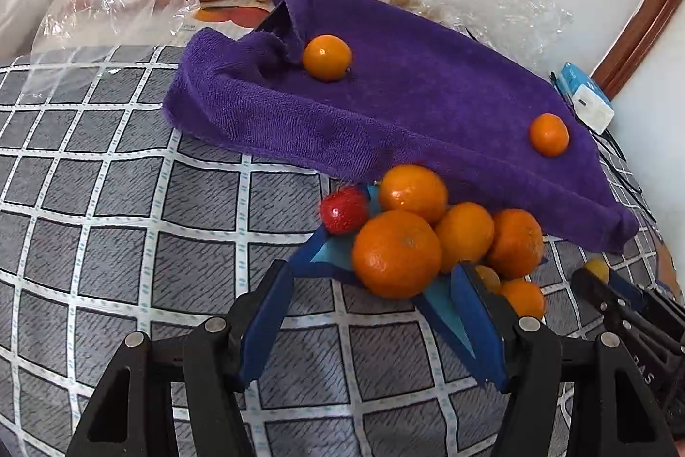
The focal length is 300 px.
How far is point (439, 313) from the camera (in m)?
0.135
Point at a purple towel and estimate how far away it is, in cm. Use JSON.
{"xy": [427, 96], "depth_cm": 23.7}
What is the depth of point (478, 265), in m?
0.138
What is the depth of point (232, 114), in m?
0.131
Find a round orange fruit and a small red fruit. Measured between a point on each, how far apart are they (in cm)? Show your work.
Round orange fruit: pixel (395, 253), depth ≈ 11.7 cm
Small red fruit: pixel (344, 212), depth ≈ 13.0 cm
Gap in the image plane ≈ 2.7 cm
Depth gap = 13.0 - 11.7 = 1.3 cm
Straight-line distance = sqrt(gap in the image plane^2 + depth gap^2) = sqrt(2.7^2 + 1.3^2) = 3.0 cm
